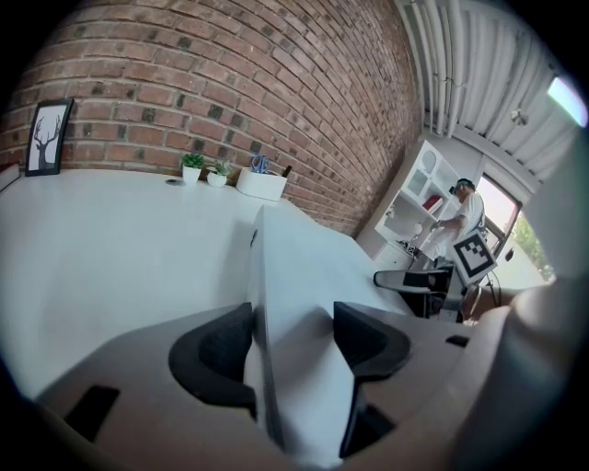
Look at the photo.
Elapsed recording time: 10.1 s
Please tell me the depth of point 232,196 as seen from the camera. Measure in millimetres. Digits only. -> 413
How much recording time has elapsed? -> 10.1 s
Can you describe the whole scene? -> A gripper with black fingertips is held over a white surface beside a brick wall. Along the wall are a framed deer picture, two small potted plants and a white container holding blue-handled scissors. To the right, a person in a cap stands near a white cabinet and a window, with another gripper bearing a black-and-white square marker nearby.
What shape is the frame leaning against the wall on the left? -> Rectangular
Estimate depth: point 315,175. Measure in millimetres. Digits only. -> 768
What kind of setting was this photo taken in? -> It was taken indoors, in a room with an exposed brick wall and white desks.
